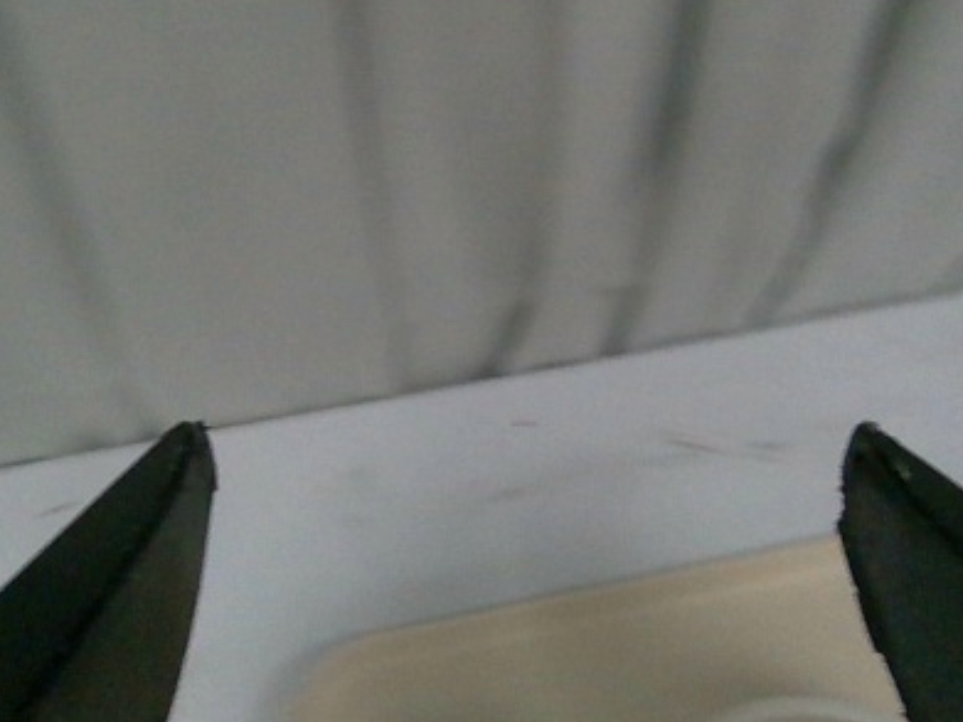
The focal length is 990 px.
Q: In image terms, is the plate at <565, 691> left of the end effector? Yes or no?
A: no
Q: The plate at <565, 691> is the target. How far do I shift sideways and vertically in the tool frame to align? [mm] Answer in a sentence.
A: The gripper should go 44 millimetres to the right and 246 millimetres down.
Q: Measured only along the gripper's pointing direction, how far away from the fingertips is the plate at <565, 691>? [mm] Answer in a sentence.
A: In the pointing direction, the distance still to close between the jaws and the plate at <565, 691> is 139 millimetres.
